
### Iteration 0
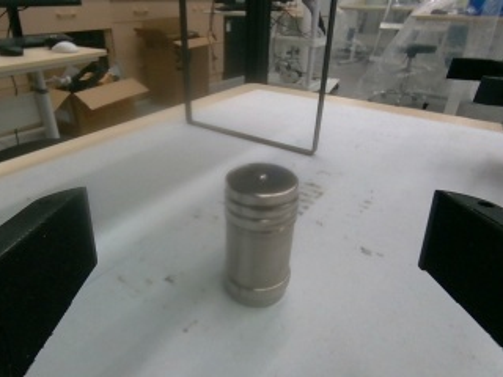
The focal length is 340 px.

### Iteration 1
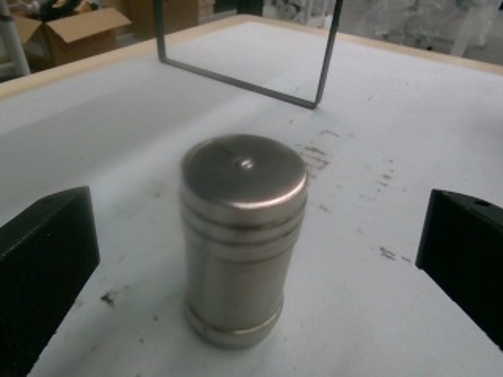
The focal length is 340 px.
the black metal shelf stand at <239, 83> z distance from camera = 0.4 m.

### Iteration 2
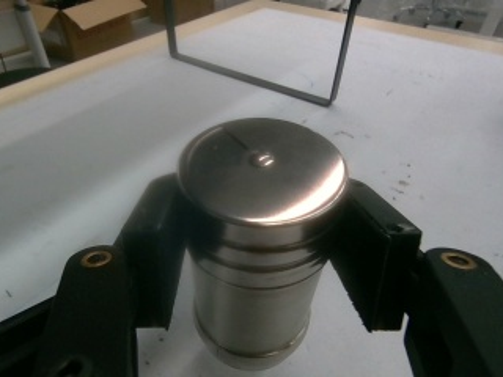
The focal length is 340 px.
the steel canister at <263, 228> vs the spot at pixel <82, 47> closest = The steel canister at <263, 228>.
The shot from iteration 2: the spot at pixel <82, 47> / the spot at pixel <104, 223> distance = 2.1 m.
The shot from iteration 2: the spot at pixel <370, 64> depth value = 0.4 m.

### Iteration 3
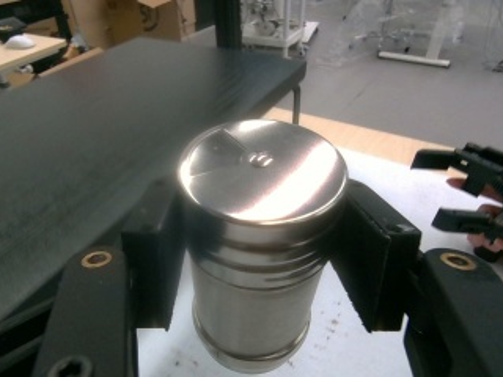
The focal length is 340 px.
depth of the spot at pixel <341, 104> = 2.2 m.
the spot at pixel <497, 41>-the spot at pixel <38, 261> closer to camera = The spot at pixel <38, 261>.
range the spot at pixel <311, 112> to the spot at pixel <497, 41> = 1.7 m.

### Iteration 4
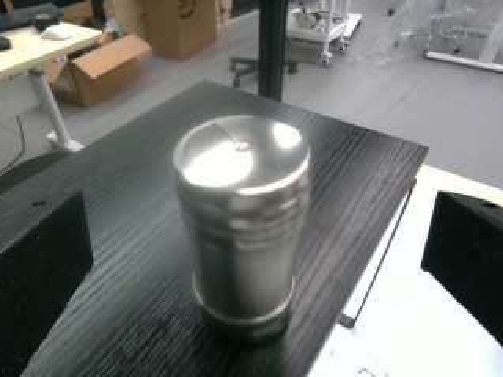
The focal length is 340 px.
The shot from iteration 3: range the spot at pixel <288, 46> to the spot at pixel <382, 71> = 0.7 m.
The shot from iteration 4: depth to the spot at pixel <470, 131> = 1.9 m.
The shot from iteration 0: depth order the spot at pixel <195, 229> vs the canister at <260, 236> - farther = The spot at pixel <195, 229>.
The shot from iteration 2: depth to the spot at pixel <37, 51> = 1.4 m.
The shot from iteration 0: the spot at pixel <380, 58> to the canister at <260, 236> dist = 3.0 m.
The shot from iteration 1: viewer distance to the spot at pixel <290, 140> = 0.3 m.
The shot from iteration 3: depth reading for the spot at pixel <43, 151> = 0.2 m.
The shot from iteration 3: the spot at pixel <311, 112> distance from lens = 2.1 m.
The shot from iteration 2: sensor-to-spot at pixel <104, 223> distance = 0.2 m.
